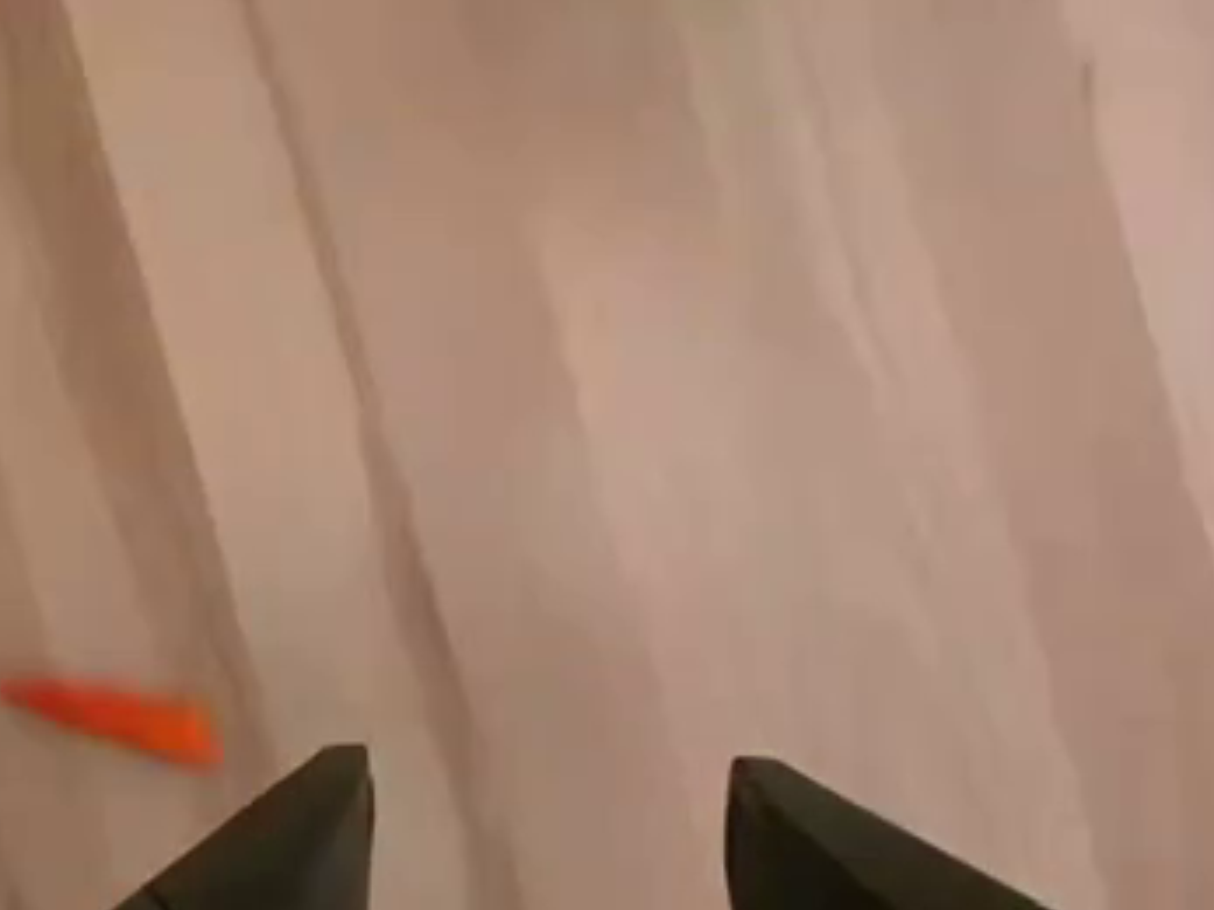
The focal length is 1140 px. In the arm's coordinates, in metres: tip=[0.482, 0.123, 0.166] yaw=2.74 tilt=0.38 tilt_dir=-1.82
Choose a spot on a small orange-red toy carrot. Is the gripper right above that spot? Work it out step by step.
Small orange-red toy carrot: at (117, 715)
Going straight down, the gripper lands at: (540, 691)
Gap right in the image ≈ -0.099 m
Gap up in the image ≈ -0.006 m
Image right, in the arm's axes = (cos(yaw), sin(yaw)) = (cos(2.74), sin(2.74)) = (-0.920, 0.391)
Image up, in the arm's axes = (-sin(yaw), cos(yaw)) = (-0.391, -0.920)
Move = gap right × image right + gap up × image up = -0.099 × (-0.920, 0.391) + (-0.006) × (-0.391, -0.920) = (0.093, -0.033) m
Target = tip + move = (0.482, 0.123) + (0.093, -0.033) = (0.575, 0.090) m
Length of the move = √(0.093² + (-0.033)²) = 0.099 m
Lined up (within 0.02 m)? 0.099 ≥ 0.02, so no
